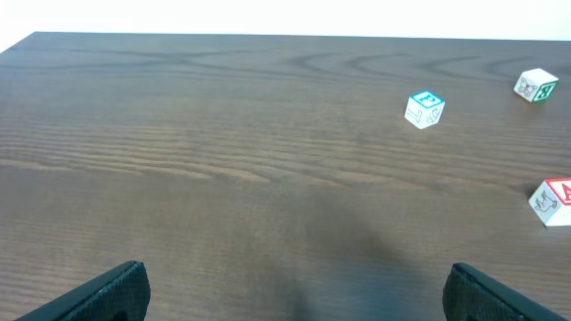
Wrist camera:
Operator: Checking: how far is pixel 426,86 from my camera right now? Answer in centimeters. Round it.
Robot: Estimated at 44 centimeters.
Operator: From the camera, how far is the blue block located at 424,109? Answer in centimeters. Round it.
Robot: Close to 36 centimeters.
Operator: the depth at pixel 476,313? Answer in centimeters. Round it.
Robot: Pixel 476,313 sits about 8 centimeters away.
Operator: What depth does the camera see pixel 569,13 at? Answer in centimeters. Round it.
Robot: The camera is 52 centimeters from pixel 569,13.
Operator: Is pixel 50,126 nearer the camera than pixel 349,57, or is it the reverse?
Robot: It's pixel 50,126.
